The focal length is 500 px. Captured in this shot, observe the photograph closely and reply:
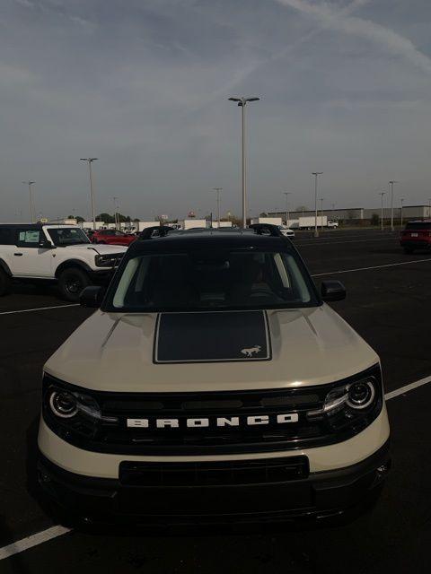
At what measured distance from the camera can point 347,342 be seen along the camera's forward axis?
280cm

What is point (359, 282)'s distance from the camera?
49.8 ft

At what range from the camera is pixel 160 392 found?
2283 millimetres

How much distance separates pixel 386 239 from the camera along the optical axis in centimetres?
4562

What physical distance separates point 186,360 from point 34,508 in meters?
1.47

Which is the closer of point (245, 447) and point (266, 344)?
point (245, 447)

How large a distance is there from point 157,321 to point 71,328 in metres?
5.88

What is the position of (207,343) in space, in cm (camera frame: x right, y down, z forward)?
(-4, 31, 268)

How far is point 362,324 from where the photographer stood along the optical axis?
8688 millimetres

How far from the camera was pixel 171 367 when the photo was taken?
2.43m

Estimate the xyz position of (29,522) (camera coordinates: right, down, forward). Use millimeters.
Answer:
(-1073, 1357, 2879)

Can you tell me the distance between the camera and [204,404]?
228cm

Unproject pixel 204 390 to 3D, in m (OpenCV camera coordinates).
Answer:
(-0.05, 0.47, 2.27)

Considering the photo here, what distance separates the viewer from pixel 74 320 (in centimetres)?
942

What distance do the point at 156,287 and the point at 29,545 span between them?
1897mm

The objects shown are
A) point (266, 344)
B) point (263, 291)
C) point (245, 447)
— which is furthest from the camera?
point (263, 291)

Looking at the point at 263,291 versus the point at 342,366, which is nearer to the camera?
the point at 342,366

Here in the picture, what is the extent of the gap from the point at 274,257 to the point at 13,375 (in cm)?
359

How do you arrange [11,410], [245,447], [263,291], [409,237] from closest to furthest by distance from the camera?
[245,447]
[263,291]
[11,410]
[409,237]

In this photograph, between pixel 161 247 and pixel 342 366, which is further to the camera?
pixel 161 247

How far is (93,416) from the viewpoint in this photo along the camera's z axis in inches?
93.0

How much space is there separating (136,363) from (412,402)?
332 centimetres

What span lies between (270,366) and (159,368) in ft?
1.77
